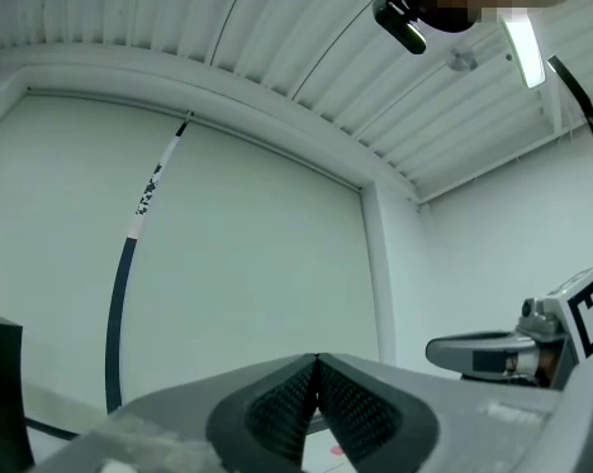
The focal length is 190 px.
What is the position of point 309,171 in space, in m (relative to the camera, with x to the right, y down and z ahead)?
(0.112, -0.574, 1.637)

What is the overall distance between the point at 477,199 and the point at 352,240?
5.534 feet

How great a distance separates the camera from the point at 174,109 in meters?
1.173

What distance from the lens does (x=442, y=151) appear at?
1.698 meters

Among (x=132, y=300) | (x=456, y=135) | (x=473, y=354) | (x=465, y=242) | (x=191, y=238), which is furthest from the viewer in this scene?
(x=465, y=242)

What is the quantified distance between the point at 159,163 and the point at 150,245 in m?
0.530

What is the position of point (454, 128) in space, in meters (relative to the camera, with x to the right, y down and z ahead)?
(1.532, -1.122, 1.430)

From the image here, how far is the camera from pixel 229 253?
107.3cm

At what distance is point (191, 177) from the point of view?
3.693 feet

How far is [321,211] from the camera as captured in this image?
4.992 feet

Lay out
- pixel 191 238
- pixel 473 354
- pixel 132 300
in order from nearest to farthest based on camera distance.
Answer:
pixel 473 354, pixel 132 300, pixel 191 238

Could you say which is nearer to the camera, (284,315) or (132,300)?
(132,300)

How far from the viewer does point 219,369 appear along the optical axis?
0.816 meters

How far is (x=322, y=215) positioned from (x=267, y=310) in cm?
84.2

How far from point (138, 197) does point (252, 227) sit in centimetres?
69.4

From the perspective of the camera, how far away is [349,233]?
158.3 cm

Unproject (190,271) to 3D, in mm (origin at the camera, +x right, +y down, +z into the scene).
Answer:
(-566, 177, 942)

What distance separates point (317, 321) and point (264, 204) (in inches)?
34.07

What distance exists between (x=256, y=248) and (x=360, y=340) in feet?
3.292

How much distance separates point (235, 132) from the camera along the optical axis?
1.376 meters

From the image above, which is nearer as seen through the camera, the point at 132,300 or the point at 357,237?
the point at 132,300

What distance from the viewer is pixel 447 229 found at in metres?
1.883
